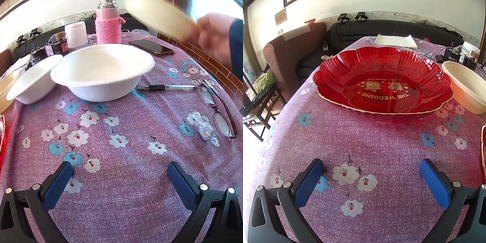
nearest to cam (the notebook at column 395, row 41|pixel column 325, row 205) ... pixel column 325, row 205
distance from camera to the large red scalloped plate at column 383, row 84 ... 8in
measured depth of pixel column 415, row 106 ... 6in
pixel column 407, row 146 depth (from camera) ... 5in
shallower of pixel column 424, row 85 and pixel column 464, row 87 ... pixel column 464, row 87
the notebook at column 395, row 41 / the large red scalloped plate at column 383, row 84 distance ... 15in
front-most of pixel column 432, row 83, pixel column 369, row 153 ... pixel column 369, row 153
